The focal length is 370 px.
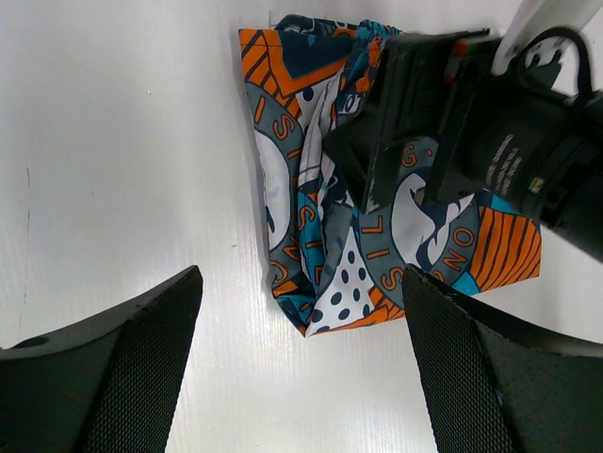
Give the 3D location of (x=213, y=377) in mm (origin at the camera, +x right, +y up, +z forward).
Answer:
(-66, -111, 269)

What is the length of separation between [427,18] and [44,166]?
13.10 inches

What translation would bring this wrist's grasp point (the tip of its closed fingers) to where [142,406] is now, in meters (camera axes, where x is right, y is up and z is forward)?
(-0.040, -0.030, -0.054)

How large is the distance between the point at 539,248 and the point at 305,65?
29.6 cm

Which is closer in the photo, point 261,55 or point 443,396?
point 443,396

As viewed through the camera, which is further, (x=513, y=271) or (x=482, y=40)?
(x=513, y=271)

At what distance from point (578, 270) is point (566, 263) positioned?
0.098 ft

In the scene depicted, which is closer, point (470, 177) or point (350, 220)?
point (470, 177)

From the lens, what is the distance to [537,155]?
16.8 centimetres

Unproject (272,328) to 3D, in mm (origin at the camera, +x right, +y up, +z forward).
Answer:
(-24, -80, 287)

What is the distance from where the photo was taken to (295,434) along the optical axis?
304mm

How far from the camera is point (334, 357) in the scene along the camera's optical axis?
0.315 metres

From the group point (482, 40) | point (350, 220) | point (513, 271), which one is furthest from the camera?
point (513, 271)

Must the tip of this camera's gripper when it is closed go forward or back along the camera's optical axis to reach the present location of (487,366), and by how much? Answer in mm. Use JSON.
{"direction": "back", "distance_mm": 70}

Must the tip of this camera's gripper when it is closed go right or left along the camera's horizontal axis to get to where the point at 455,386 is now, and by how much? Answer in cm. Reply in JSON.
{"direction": "right", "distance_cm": 4.2}

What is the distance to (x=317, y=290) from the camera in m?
0.260

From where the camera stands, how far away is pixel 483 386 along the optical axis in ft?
0.267

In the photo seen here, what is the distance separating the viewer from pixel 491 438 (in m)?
0.080

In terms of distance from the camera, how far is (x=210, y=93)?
9.98 inches

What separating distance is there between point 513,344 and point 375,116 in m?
0.159

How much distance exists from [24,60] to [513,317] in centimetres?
26.6

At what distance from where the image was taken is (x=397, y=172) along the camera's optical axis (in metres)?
0.218

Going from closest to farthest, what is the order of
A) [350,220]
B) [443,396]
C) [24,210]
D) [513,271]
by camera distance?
[443,396] → [24,210] → [350,220] → [513,271]

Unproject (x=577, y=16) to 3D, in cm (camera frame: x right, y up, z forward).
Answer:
(12.4, 9.5, 16.5)

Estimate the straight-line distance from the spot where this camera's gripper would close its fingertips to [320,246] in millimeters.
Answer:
117

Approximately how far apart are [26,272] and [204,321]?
112 millimetres

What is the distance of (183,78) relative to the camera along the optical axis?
245mm
